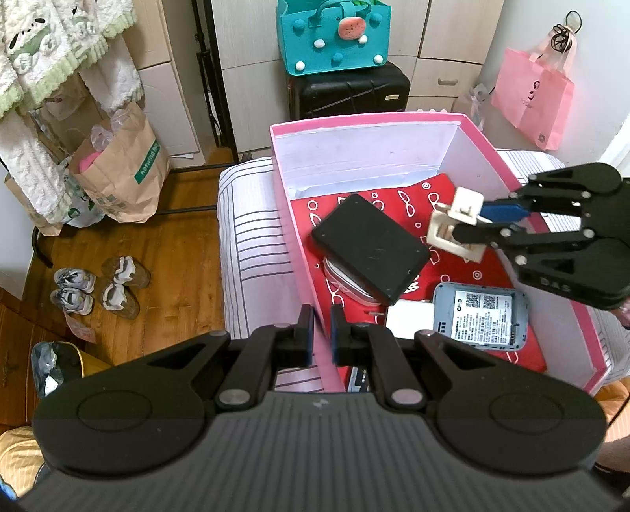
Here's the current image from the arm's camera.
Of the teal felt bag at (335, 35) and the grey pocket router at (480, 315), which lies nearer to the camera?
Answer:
The grey pocket router.
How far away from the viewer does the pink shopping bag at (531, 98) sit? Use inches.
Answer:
About 27.7 inches.
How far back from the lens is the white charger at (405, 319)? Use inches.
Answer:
About 9.1 inches.
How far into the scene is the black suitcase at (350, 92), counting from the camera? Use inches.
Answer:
About 29.1 inches.
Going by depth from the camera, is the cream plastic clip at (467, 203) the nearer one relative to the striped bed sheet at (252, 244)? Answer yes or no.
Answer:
Yes.
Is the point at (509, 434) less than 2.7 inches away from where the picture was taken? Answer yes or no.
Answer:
Yes.
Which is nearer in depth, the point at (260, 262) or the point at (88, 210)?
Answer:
The point at (260, 262).
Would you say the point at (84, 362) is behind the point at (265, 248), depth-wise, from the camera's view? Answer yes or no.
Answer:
Yes.
